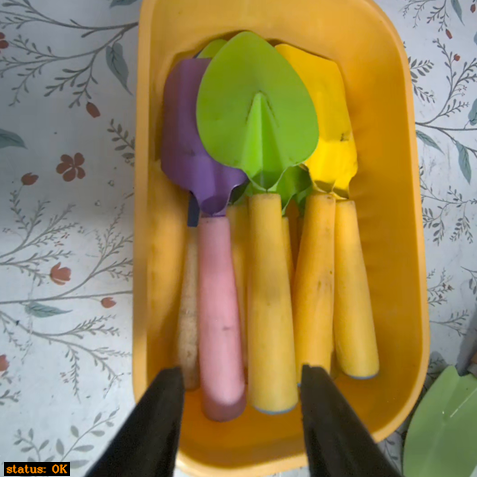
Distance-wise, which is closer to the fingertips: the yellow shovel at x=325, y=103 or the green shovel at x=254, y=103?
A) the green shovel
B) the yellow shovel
A) the green shovel
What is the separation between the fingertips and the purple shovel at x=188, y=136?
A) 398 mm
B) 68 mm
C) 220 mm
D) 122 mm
D) 122 mm
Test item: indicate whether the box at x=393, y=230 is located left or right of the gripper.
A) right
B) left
A) right
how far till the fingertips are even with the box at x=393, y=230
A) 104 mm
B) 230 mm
A) 104 mm
